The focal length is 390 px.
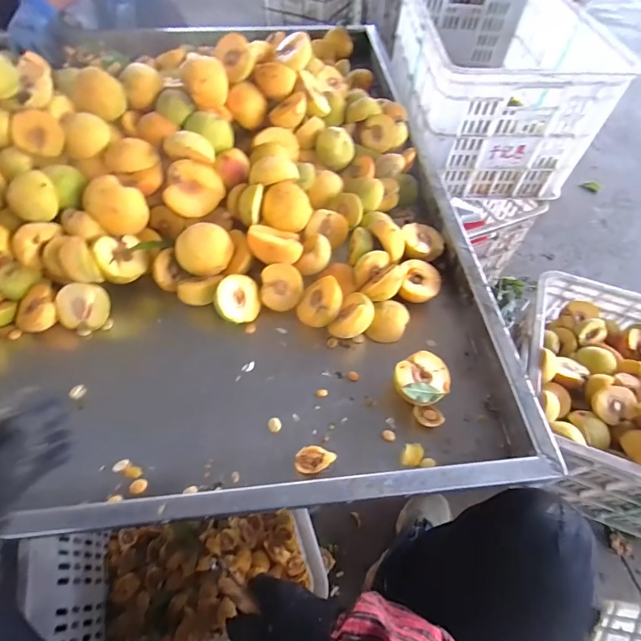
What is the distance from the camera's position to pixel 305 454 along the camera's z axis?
1.412 ft

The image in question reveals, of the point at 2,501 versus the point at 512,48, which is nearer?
the point at 2,501

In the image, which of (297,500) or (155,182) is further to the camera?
(155,182)

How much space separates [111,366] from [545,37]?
4.118 feet

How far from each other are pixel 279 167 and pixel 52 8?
887 millimetres

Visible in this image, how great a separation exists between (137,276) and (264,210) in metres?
0.206

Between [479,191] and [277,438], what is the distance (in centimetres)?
74.6

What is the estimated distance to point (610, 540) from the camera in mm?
770

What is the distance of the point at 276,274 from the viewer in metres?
0.534

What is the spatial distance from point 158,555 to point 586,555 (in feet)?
2.036

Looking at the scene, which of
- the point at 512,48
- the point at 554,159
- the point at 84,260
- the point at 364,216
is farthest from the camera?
the point at 512,48

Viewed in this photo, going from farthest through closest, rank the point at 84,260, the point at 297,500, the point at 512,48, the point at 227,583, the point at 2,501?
the point at 512,48 > the point at 84,260 > the point at 227,583 > the point at 297,500 > the point at 2,501

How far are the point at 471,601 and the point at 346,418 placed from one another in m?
0.424

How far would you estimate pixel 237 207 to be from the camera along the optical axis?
592 millimetres

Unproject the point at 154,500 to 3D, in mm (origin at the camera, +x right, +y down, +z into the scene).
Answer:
(-155, 168, 363)

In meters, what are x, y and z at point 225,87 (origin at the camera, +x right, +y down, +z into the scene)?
(-0.150, -0.367, 0.614)

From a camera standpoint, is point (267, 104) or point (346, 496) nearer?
point (346, 496)

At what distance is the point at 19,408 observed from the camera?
275mm

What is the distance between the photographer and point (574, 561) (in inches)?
14.11

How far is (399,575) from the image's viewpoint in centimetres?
66.1

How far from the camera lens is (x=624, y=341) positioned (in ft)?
2.468

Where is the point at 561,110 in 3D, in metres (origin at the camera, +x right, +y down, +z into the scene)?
(0.462, -0.404, 0.747)

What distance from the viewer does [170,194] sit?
0.571 meters
